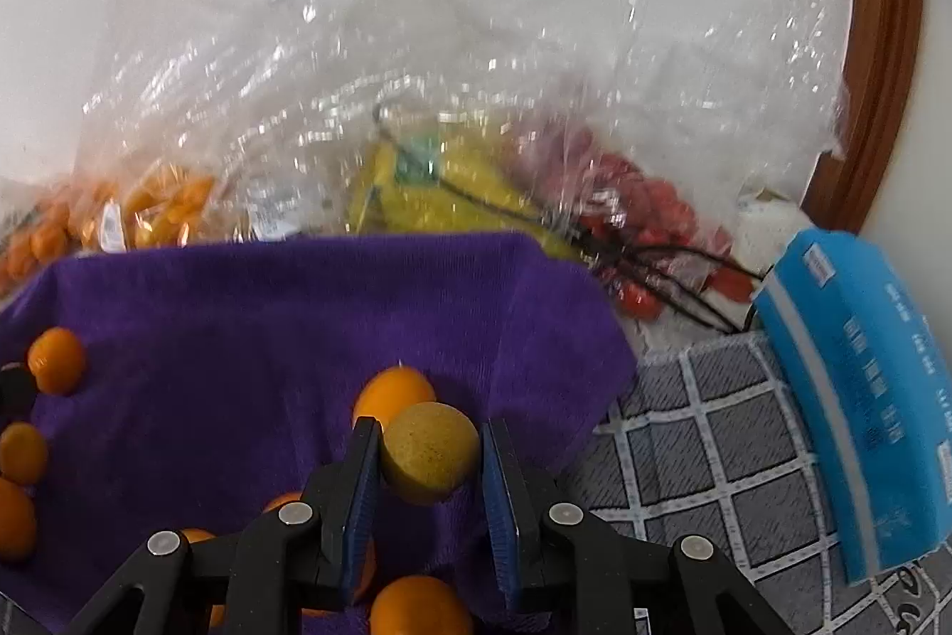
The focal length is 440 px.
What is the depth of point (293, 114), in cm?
22.9
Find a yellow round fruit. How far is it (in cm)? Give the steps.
Position in the image: (431, 446)
Opposite edges: (390, 487), (465, 416)
Span in pixels = sqrt((465 - 390)^2 + (487 - 416)^2) = 103 px
Real span ≈ 2.7 cm
Distance = focal length * real span / span in pixels = 440 * 2.7 / 103 = 11.5 cm
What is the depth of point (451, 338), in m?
0.201
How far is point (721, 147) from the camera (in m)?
0.224
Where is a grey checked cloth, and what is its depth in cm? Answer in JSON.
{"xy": [704, 450], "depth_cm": 15.3}
